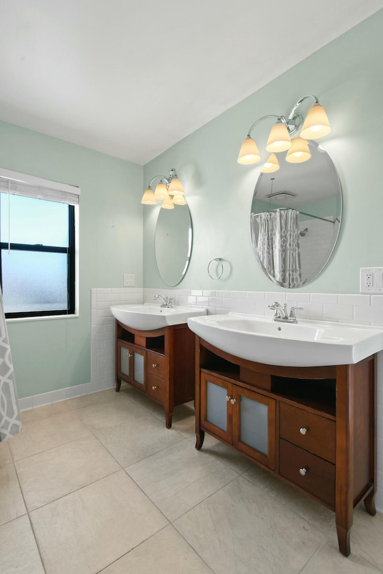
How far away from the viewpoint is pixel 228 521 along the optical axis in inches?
51.4

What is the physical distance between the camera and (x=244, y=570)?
108cm

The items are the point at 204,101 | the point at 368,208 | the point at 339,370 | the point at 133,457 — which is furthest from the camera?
the point at 204,101

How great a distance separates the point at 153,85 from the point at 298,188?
4.05 ft

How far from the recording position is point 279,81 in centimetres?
187

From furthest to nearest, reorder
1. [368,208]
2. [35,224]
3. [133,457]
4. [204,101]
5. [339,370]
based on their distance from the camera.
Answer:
[35,224]
[204,101]
[133,457]
[368,208]
[339,370]

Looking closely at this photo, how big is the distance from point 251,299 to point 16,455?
1.86 m

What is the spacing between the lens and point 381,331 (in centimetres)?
132

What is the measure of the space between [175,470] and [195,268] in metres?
1.52

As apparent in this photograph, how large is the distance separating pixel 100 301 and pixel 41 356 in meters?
0.73

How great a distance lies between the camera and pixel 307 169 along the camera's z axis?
5.64 feet

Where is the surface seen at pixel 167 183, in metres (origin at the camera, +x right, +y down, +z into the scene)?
(-0.23, -1.00, 2.75)

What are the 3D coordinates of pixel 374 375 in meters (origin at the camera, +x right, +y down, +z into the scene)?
(0.89, 0.43, 1.39)

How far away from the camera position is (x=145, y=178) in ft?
10.5

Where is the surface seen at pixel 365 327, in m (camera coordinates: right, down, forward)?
(0.88, 0.21, 1.43)

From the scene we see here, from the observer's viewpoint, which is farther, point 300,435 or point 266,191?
point 266,191

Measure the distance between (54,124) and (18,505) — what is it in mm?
2686

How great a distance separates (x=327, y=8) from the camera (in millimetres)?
1440

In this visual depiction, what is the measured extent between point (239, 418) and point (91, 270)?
2.02m

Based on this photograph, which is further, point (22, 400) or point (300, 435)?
point (22, 400)

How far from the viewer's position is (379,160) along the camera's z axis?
143cm

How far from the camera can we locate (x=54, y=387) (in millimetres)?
2645

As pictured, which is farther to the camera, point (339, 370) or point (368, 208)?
point (368, 208)
